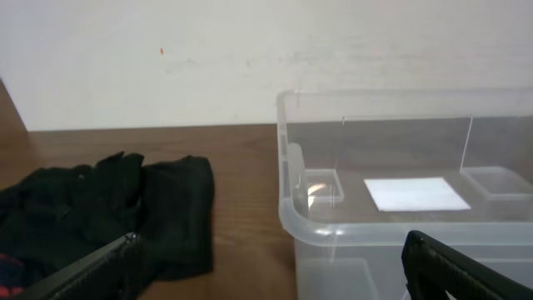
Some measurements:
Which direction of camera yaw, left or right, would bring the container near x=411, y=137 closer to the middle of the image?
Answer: right
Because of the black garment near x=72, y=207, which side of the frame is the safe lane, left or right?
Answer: right
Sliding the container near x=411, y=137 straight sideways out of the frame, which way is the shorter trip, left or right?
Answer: right
